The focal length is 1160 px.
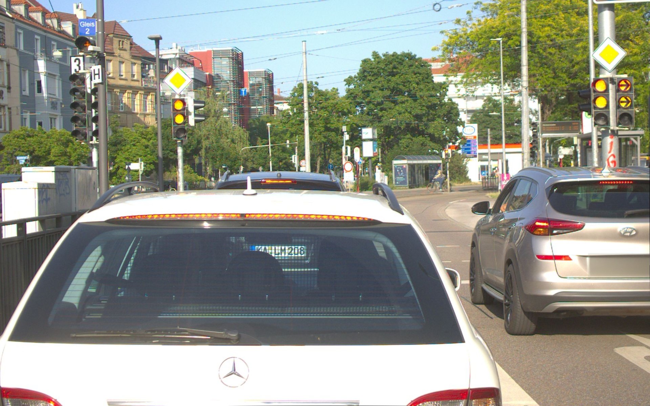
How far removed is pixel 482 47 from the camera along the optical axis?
231ft

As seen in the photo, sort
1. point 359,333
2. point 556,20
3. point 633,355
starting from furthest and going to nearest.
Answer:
point 556,20 → point 633,355 → point 359,333

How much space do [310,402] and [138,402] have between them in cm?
49

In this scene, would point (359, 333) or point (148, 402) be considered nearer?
point (148, 402)

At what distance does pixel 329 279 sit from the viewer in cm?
371

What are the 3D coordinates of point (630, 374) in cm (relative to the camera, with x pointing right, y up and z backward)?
(245, -139, -923)

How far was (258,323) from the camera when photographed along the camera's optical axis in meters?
3.39

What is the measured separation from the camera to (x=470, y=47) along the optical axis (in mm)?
71138

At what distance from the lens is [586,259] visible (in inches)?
429

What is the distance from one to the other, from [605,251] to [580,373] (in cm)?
194

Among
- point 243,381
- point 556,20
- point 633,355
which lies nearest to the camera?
point 243,381

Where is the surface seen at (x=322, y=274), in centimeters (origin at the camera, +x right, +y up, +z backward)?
(0, -24, -363)

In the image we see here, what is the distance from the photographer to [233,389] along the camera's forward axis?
3293 millimetres

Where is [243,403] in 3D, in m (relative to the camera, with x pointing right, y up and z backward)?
(-0.22, -0.57, -3.25)

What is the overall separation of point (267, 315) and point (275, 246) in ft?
0.78

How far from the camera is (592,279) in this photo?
10.4 m

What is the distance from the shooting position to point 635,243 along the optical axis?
10372mm

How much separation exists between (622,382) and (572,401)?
857 millimetres

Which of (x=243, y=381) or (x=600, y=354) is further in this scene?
(x=600, y=354)

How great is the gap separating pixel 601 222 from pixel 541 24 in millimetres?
59751

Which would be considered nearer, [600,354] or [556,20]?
[600,354]

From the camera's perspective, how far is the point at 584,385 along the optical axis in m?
8.77

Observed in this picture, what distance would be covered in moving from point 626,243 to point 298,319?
753 cm
